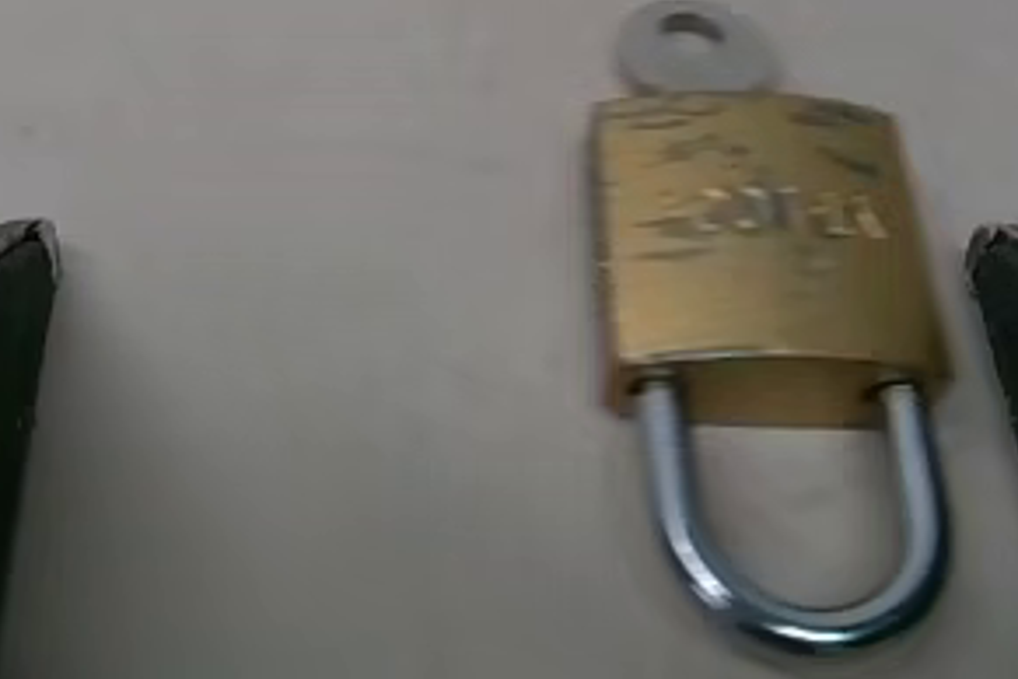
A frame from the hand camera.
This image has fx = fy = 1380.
the brass padlock est. width - 0.024 metres.
